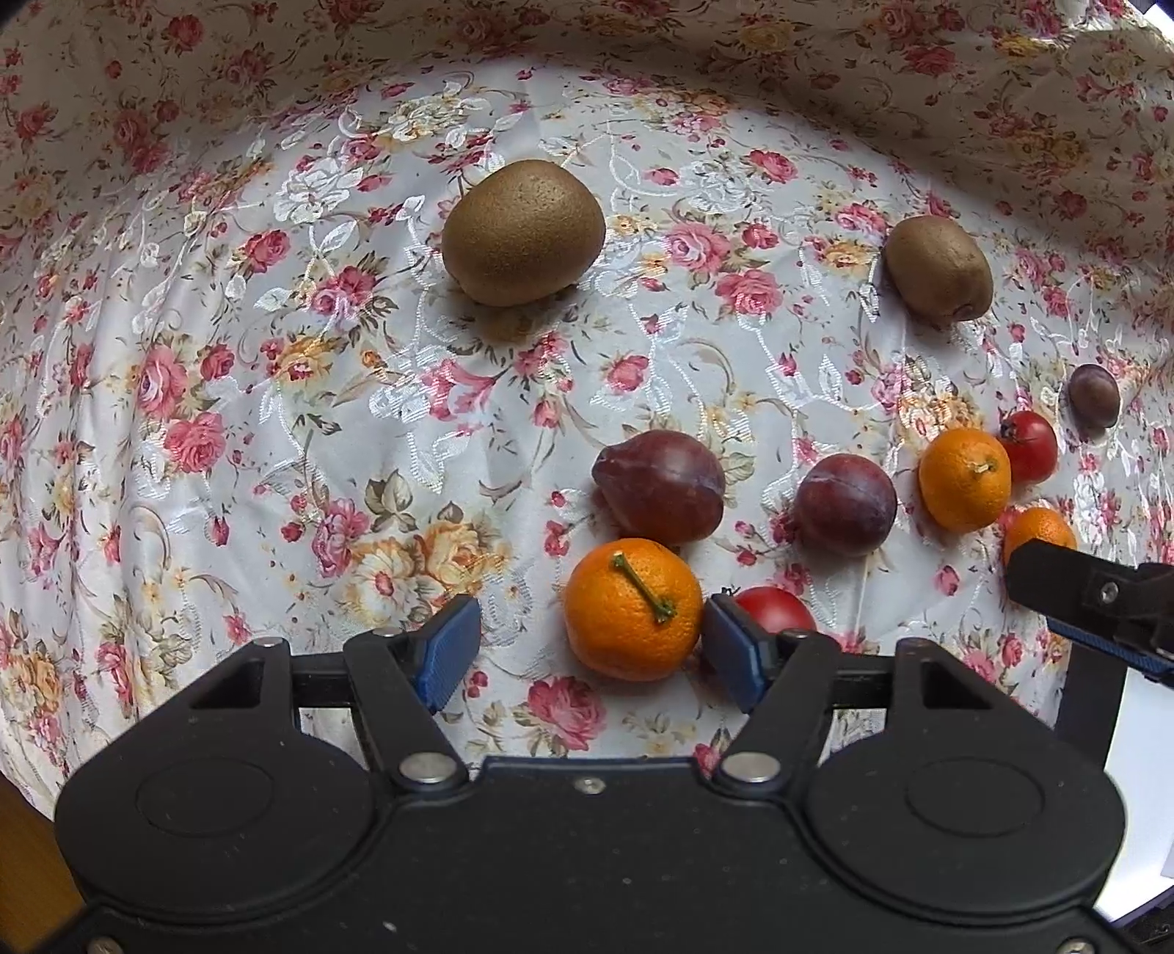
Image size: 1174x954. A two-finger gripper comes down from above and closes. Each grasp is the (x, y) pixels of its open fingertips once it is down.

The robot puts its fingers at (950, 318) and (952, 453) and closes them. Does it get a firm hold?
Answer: No

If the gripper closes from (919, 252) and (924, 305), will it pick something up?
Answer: No

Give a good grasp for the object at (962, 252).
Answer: [[865, 219], [985, 349]]

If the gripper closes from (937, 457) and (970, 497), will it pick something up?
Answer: No

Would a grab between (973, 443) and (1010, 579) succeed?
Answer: No

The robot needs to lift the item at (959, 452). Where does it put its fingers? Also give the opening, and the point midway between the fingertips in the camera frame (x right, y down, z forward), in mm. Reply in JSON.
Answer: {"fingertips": [[927, 414], [970, 558]], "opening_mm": 64, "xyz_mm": [149, 3, 193]}

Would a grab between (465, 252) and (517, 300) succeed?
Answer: No

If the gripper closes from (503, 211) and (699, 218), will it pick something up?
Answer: No

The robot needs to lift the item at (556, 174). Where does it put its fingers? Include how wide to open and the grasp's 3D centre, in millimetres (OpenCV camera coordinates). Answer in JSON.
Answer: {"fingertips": [[418, 261], [629, 258]], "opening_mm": 80, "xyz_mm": [-26, -82, 192]}

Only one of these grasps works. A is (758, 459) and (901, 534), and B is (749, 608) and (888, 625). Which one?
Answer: A

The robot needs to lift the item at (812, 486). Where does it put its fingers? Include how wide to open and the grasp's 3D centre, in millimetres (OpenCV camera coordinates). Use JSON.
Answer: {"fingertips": [[805, 436], [856, 587]], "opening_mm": 59, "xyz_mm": [87, 12, 185]}

